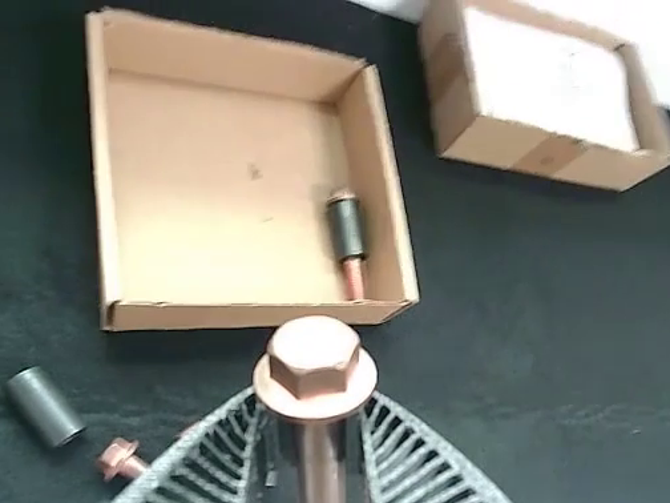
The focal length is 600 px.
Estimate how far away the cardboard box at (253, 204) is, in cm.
30.7
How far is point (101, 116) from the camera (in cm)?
27.7
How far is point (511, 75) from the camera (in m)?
0.402
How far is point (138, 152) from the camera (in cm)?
30.6
